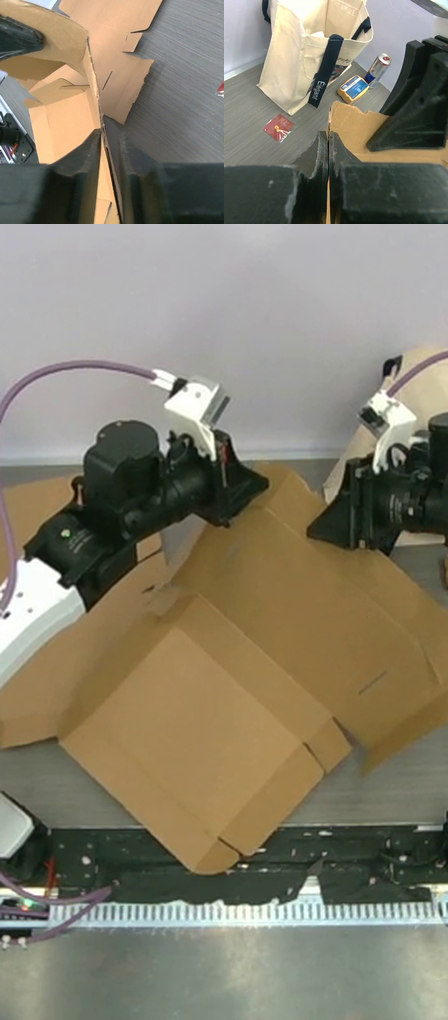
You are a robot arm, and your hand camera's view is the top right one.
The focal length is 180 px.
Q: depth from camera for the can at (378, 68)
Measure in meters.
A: 0.63
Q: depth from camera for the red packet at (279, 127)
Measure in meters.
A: 0.52
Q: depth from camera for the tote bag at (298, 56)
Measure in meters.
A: 0.41
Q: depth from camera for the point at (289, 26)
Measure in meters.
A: 0.43
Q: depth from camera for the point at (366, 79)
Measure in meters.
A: 0.69
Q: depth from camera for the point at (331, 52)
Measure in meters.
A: 0.42
